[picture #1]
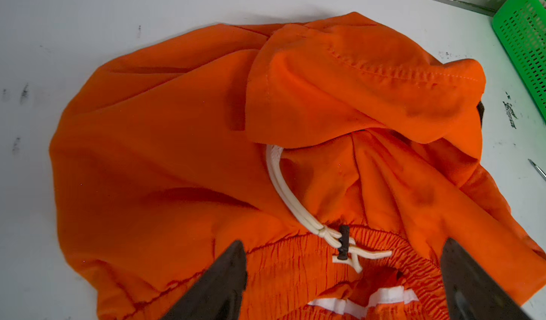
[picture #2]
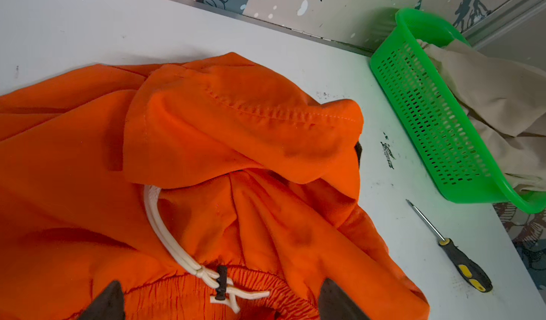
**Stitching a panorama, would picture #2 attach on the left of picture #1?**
No.

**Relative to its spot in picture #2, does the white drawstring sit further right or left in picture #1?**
Right.

